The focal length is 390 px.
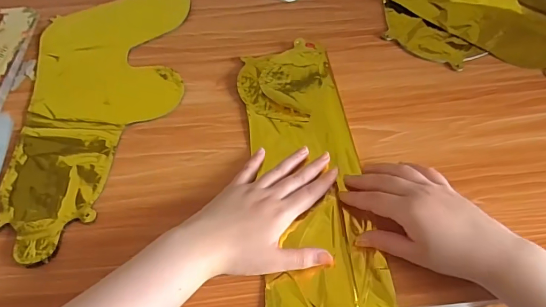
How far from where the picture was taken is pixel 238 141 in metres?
0.472

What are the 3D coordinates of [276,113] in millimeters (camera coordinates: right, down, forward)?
(5, -49, 487)

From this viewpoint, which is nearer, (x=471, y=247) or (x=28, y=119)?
(x=471, y=247)

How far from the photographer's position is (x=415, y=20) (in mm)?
563

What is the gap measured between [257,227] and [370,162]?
152 millimetres

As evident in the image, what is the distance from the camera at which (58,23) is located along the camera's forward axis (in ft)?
1.971

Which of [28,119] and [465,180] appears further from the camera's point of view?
[28,119]

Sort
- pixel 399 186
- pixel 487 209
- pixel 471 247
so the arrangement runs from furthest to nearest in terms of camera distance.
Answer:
pixel 487 209 → pixel 399 186 → pixel 471 247

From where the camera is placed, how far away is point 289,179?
1.374ft

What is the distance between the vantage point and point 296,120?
478 mm

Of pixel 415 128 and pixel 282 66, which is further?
pixel 282 66

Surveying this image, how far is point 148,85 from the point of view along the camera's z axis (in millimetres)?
526

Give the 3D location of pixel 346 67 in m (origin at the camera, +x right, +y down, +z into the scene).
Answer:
(0.099, -0.115, 0.524)

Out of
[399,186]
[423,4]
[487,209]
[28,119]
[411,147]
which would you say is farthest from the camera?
[423,4]

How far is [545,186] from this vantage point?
416 mm

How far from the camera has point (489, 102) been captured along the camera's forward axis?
47.7cm

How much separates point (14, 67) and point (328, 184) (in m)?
0.453

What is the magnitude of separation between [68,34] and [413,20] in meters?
0.499

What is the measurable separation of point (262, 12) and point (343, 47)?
0.465ft

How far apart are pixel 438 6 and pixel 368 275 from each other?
0.414 metres

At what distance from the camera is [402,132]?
46.4 centimetres

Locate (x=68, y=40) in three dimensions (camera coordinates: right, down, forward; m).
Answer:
(-0.289, -0.161, 0.576)

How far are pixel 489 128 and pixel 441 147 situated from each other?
0.215ft
